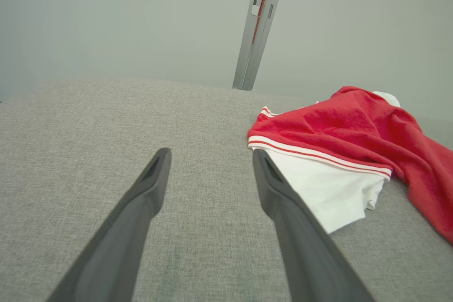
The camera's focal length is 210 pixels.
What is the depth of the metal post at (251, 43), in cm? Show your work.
Physical size ≈ 7.3 cm
Opposite edges: (242, 41), (265, 46)
Apparent size = √((265 − 242)² + (46 − 41)²) = 24 px
Distance = focal length × physical size ÷ apparent size = 210 × 7.3 ÷ 24 = 63.9 cm
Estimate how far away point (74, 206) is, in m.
0.166
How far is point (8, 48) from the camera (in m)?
0.637
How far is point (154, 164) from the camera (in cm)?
9.2
